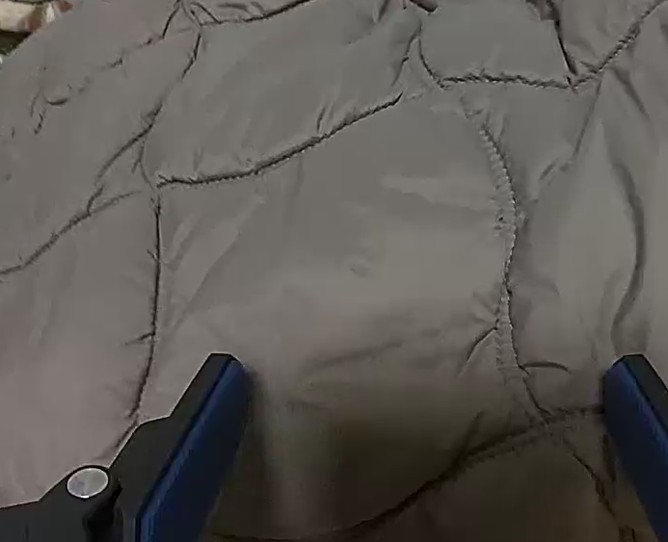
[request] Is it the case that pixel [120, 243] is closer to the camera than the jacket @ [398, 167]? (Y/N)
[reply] N
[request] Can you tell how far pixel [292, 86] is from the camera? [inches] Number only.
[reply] 7.0
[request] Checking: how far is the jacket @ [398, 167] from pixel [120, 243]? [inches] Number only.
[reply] 3.4
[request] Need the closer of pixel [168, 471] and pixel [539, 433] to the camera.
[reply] pixel [168, 471]
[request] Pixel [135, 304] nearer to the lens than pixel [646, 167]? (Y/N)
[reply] N
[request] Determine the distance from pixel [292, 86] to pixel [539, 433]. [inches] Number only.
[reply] 4.9
